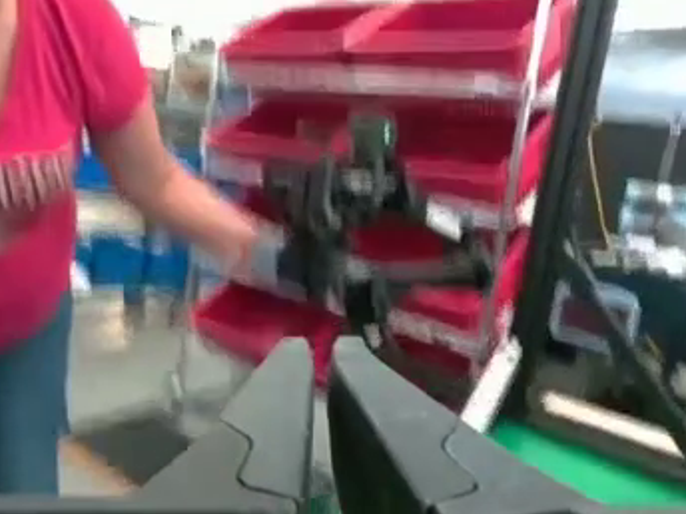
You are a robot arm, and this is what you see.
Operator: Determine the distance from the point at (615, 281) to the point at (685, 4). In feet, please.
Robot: 8.5 feet
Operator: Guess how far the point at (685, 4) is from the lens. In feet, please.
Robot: 14.9 feet
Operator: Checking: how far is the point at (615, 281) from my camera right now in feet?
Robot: 9.7 feet
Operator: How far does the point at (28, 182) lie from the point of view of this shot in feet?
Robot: 2.3 feet
